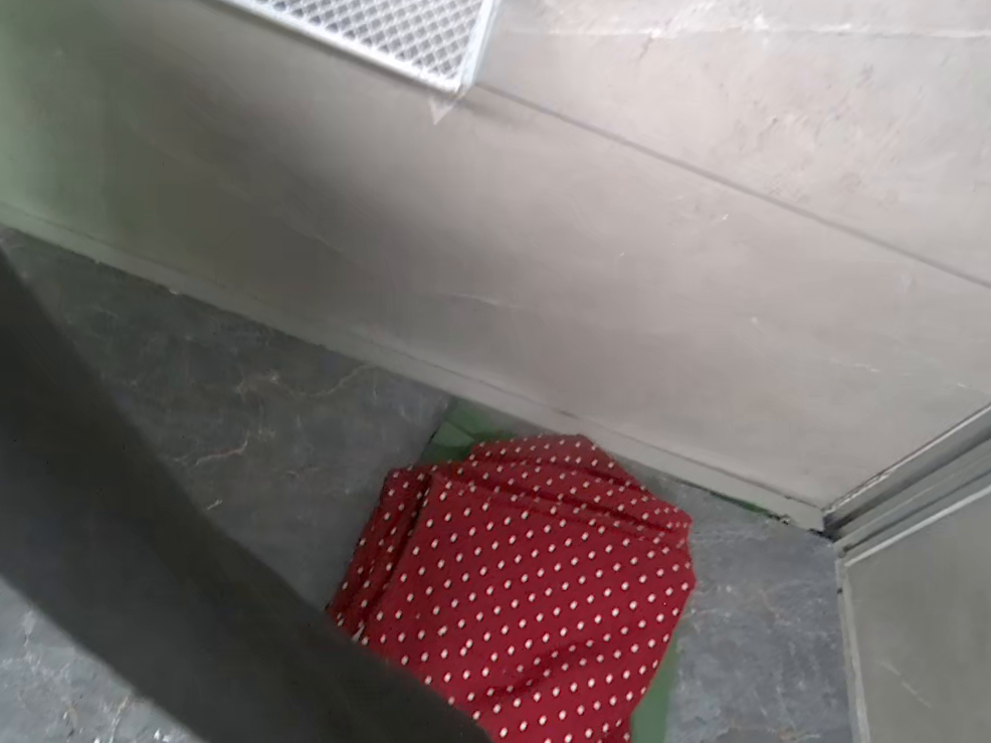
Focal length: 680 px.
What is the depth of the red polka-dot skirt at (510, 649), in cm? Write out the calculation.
Real size ≈ 19.5 cm
Edges: (334, 598), (647, 690)
Apparent size = √((647 − 334)² + (690 − 598)²) = 326 px
Distance = focal length × real size ÷ apparent size = 680 × 19.5 ÷ 326 = 40.7 cm
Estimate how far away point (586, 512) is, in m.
0.444
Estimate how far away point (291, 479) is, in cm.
48.2
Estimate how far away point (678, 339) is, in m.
0.500
